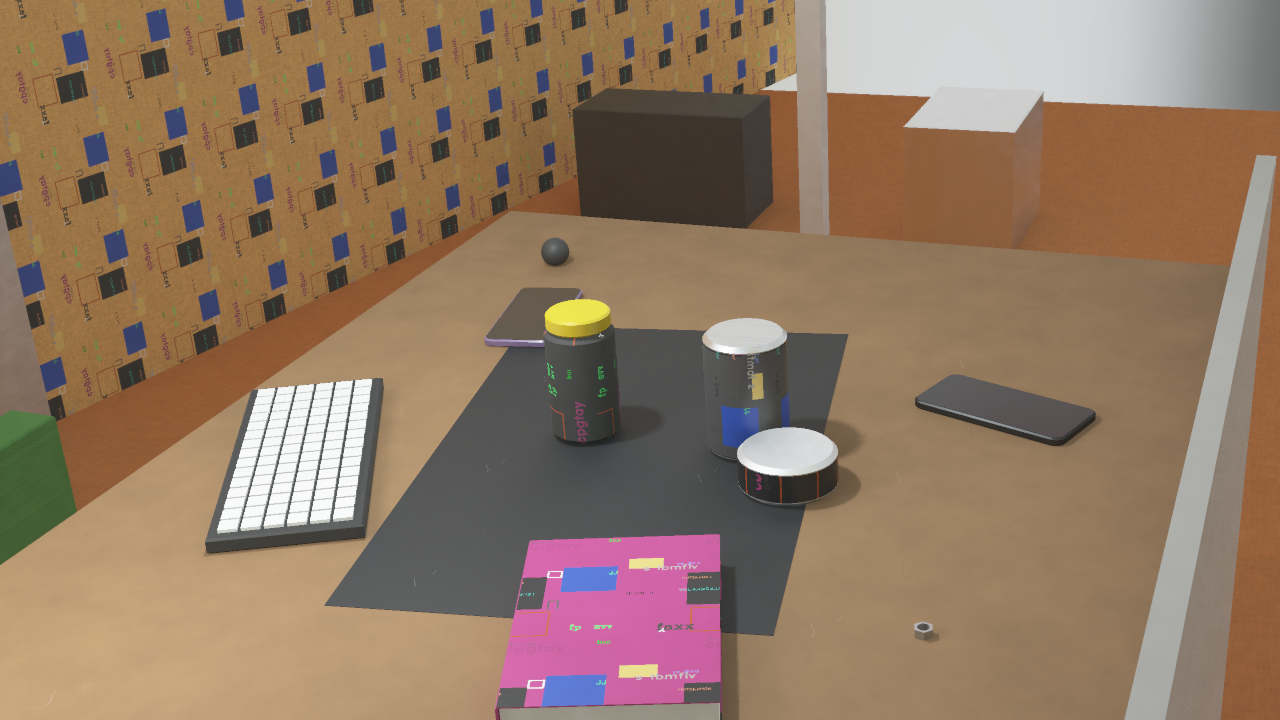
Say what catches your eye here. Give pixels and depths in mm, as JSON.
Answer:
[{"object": "ball", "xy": [555, 251], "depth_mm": 1883}, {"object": "can", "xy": [787, 466], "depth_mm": 1327}]

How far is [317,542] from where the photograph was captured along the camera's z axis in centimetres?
133.1

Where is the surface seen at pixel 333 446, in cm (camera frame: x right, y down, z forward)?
(-27.7, 7.8, 145.7)

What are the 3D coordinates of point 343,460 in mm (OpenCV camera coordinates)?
(-263, 89, 1430)

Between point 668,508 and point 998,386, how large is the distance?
14.31 inches

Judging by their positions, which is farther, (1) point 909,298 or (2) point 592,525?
(1) point 909,298

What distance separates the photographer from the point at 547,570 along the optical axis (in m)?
1.217

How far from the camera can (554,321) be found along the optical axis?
1.423 m

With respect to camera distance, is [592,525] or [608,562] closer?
[608,562]

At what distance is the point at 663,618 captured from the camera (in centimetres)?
114.7

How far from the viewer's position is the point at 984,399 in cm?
148.2

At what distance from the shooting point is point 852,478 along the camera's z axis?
1.375m

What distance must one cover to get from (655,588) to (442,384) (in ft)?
1.624

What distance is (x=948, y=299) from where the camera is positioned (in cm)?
173.1

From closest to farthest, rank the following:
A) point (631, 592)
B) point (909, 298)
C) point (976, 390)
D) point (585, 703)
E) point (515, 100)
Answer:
1. point (585, 703)
2. point (631, 592)
3. point (976, 390)
4. point (909, 298)
5. point (515, 100)

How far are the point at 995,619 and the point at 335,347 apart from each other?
2.708 feet

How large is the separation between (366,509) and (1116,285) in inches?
33.94

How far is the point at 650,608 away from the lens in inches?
45.67
